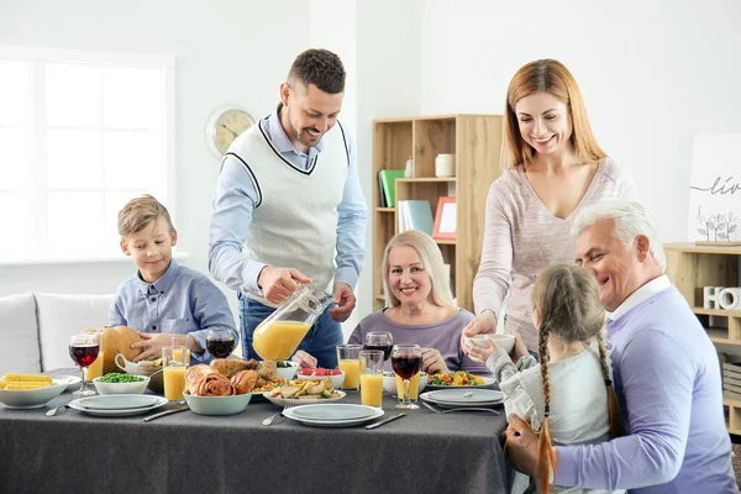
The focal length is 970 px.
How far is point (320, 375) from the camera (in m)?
2.438
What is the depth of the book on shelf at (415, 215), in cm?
601.2
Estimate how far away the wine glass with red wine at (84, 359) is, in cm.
235.9
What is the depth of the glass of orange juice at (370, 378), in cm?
223.0
